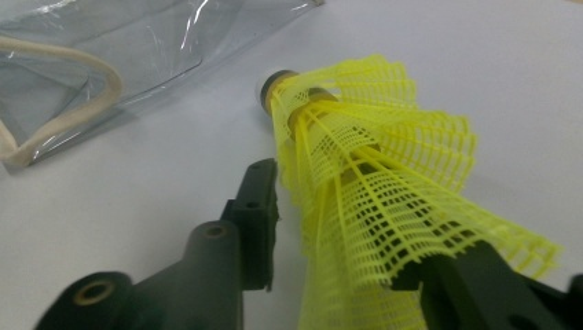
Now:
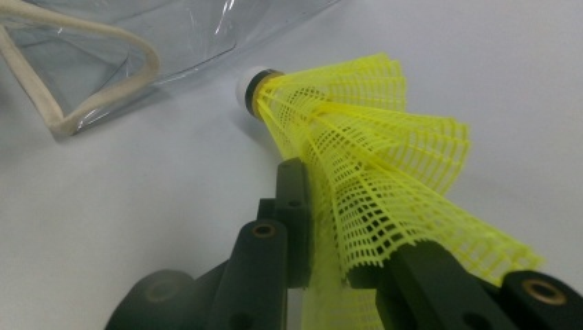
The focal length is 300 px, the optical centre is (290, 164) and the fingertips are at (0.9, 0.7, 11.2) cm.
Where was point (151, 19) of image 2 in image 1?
[112, 40]
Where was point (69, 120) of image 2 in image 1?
[23, 150]
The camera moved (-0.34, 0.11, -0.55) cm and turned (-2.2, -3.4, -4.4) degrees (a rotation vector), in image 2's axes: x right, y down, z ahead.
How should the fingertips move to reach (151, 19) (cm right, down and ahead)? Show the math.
Match in image 1: (112, 40)
Lens distortion: small
Without the rotation = (112, 40) rotated by (2.2, 3.4, 4.4) degrees = (143, 18)
Disparity in x = 143 - 151 = -8 px, too small to triangulate
Depth: about 24.4 cm
Right of the camera = (x - centre x) * depth / focal length = (151 - 290) * 24.4 / 300 = -11.3 cm
Down from the camera = (y - centre y) * depth / focal length = (19 - 164) * 24.4 / 300 = -11.8 cm
From the fingertips = (right, down, depth) - fingertips = (-11.3, -11.8, 24.4) - (0.9, 0.7, 11.2) = (-12.2, -12.5, 13.2) cm
Between the fingers? no
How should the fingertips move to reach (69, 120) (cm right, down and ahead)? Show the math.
Match in image 1: (23, 150)
Lens distortion: small
Without the rotation = (23, 150) rotated by (2.2, 3.4, 4.4) degrees = (55, 121)
Disparity in x = 55 - 69 = -14 px
Pixels from centre = 55 - 290 = -235 px
Depth = (focal length * move right - pixels from centre * move ahead) / disparity = (300 * (-0.34) - (-235) * (-0.55)) / (-14) = (-102 - 129.25) / (-14) = -231.25 / (-14) = 16.5 cm
Right of the camera: about -12.3 cm
Down from the camera: about -2.5 cm
From the fingertips = (right, down, depth) - fingertips = (-12.3, -2.5, 16.5) - (0.9, 0.7, 11.2) = (-13.2, -3.2, 5.3) cm
Between the fingers? no
